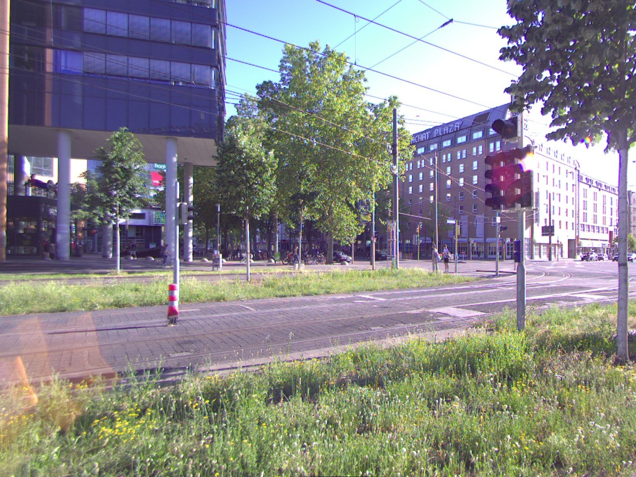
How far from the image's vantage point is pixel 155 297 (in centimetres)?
1163

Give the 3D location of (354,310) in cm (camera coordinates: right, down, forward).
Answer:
(94, 175, 986)

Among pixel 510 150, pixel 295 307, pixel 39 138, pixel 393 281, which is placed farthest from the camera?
pixel 39 138

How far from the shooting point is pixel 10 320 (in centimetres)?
873

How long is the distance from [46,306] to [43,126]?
1047 inches

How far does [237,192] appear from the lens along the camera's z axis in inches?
630

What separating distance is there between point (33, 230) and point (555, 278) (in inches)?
1435

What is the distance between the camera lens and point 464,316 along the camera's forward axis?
29.5ft

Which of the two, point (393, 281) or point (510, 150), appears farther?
point (393, 281)

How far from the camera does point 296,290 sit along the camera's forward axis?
45.1 feet

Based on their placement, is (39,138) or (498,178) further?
(39,138)

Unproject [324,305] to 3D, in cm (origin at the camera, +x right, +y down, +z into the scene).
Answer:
(21, 172, 1049)

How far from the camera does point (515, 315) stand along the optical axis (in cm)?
726

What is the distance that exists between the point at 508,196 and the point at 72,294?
11.3 meters

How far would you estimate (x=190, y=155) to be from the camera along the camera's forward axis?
39.7m

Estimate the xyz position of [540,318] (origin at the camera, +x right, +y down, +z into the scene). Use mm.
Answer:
(4823, 1660, 8130)

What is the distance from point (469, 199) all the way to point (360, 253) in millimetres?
28749

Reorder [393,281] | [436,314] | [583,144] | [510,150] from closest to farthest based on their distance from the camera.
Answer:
[583,144] < [510,150] < [436,314] < [393,281]

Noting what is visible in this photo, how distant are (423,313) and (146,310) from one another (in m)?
6.85

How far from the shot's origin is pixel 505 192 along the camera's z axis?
23.9ft

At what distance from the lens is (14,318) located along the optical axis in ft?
29.4

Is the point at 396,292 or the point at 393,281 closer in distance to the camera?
the point at 396,292

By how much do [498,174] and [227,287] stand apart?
31.7ft
